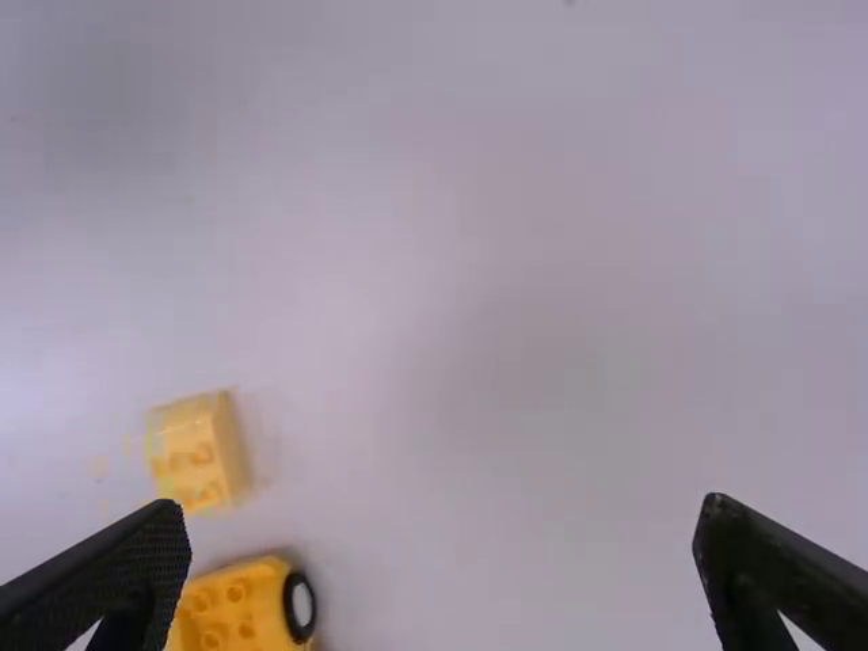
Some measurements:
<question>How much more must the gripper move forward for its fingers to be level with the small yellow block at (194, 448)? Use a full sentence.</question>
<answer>The small yellow block at (194, 448) lies ahead of the gripper tips, along the gripper axis, by 106 millimetres.</answer>
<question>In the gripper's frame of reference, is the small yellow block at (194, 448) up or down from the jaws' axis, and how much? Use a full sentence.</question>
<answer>The up/down move of the end effector in its own frame that lines it up with the small yellow block at (194, 448) is 67 millimetres down.</answer>
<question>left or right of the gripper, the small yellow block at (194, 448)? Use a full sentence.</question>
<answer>The small yellow block at (194, 448) is positioned to the gripper's left.</answer>
